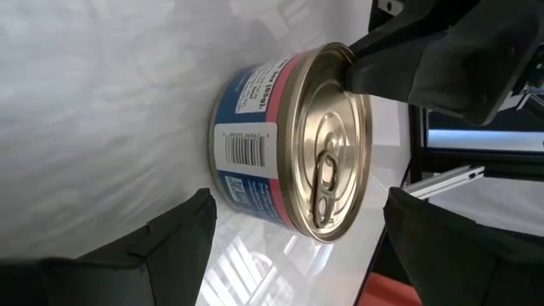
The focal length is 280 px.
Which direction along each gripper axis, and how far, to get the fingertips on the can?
0.5 cm left, then 2.9 cm up, then 0.9 cm back
